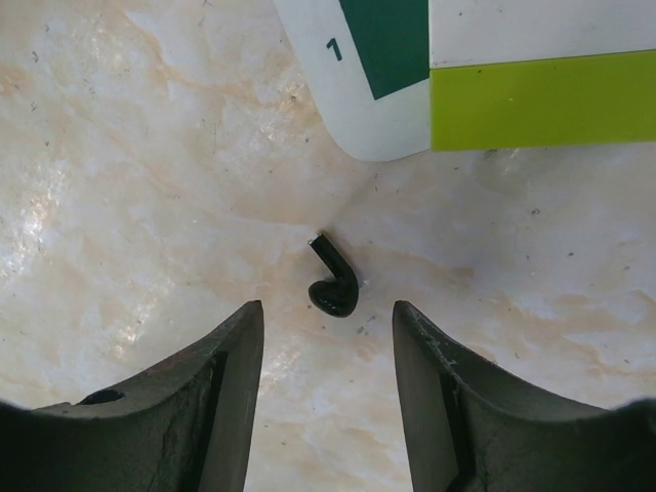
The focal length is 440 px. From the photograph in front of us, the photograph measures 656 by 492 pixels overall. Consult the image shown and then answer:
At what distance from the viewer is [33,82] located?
162 mm

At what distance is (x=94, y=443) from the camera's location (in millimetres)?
46

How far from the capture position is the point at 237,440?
0.345 feet

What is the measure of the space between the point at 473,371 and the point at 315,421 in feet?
0.442

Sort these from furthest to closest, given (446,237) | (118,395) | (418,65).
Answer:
(446,237)
(418,65)
(118,395)

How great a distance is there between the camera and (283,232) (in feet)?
0.541

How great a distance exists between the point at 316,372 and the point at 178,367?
108 millimetres

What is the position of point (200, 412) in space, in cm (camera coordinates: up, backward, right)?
(-2.9, -7.6, -2.2)

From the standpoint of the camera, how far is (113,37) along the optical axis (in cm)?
14.8

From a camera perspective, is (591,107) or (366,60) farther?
(366,60)

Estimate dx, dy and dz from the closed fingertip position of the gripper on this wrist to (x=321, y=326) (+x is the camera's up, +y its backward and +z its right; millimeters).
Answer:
(-11, -31, -3)

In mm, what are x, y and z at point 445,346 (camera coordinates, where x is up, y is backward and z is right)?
(-23, -101, 27)

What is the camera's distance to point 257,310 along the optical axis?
0.134 metres

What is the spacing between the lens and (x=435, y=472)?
0.088 metres

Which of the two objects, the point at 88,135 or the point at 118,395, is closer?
the point at 118,395

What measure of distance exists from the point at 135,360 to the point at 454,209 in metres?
0.163

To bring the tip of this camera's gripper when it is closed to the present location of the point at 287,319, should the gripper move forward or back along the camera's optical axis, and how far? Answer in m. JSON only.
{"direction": "forward", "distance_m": 0.033}

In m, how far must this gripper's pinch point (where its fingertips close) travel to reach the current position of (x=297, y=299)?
0.030

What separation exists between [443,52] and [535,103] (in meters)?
0.024

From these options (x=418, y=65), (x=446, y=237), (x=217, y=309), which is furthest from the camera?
(x=217, y=309)

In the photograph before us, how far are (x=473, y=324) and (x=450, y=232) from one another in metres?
0.038

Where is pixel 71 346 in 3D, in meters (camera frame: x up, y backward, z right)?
(-0.050, -0.219, -0.126)

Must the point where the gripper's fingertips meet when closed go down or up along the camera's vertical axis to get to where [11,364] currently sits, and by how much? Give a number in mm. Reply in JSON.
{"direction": "down", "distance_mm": 41}

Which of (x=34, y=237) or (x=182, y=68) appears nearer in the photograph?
(x=182, y=68)

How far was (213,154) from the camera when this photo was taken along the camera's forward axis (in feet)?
0.517

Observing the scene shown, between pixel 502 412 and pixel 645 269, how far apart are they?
0.115 metres

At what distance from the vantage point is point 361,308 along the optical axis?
0.171 metres
